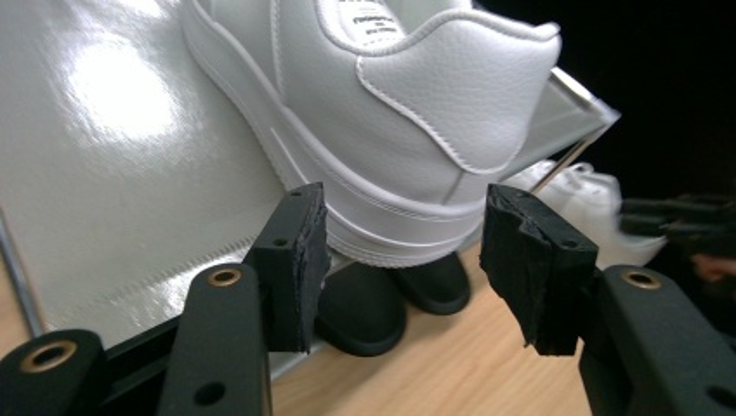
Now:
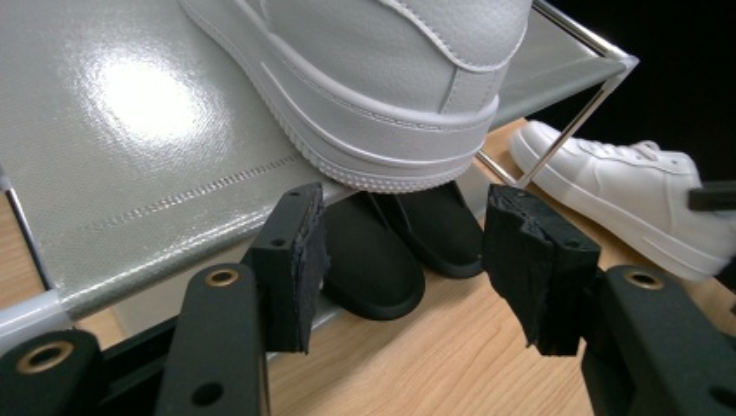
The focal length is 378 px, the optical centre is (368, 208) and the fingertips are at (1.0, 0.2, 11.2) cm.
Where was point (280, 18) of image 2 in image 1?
[296, 99]
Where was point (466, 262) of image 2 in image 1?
[449, 299]
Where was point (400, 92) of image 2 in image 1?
[409, 187]
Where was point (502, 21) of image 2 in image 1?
[508, 134]
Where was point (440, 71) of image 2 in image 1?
[447, 173]
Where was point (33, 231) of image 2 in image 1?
[42, 306]
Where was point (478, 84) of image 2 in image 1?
[480, 182]
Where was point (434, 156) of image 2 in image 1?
[432, 240]
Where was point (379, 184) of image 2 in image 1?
[380, 261]
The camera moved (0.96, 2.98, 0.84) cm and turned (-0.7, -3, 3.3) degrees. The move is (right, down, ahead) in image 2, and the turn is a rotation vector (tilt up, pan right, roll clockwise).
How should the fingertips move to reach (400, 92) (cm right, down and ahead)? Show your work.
In image 1: (409, 187)
Lens distortion: small
Corrected for the turn = (409, 187) rotated by (0.7, 3, -3.3) degrees = (428, 179)
Disparity in y = 179 − 92 = 87 px
Pixels from centre = 179 − 208 = -29 px
Depth = (focal length × move down − pixels from centre × move ahead) ÷ disparity = (378 × 2.98 − (-29) × 0.84) ÷ 87 = (1126.44 − (-24.36)) ÷ 87 = 1150.8 ÷ 87 = 13.2 cm
Right of the camera = (x − centre x) × depth ÷ focal length = (400 − 368) × 13.2 ÷ 378 = 1.1 cm
Down from the camera = (y − centre y) × depth ÷ focal length = (92 − 208) × 13.2 ÷ 378 = -4.1 cm
Offset = (right, down, depth) − fingertips = (1.1, -4.1, 13.2) − (1.0, 0.2, 11.2) = (0.1, -4.3, 2.0) cm
Would closing now pinch that exact spot? no
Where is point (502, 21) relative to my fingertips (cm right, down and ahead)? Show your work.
In image 1: (508, 134)
Lens distortion: small
Corrected for the turn = (508, 134) rotated by (0.7, 3, -3.3) degrees = (527, 119)
Disparity in y = 119 − 21 = 98 px
Pixels from centre = 119 − 208 = -89 px
Depth = (focal length × move down − pixels from centre × move ahead) ÷ disparity = (378 × 2.98 − (-89) × 0.84) ÷ 98 = (1126.44 − (-74.76)) ÷ 98 = 1201.2 ÷ 98 = 12.3 cm
Right of the camera = (x − centre x) × depth ÷ focal length = (502 − 368) × 12.3 ÷ 378 = 4.4 cm
Down from the camera = (y − centre y) × depth ÷ focal length = (21 − 208) × 12.3 ÷ 378 = -6.1 cm
Offset = (right, down, depth) − fingertips = (4.4, -6.1, 12.3) − (1.0, 0.2, 11.2) = (3.4, -6.3, 1.1) cm
Would closing now pinch that exact spot? no
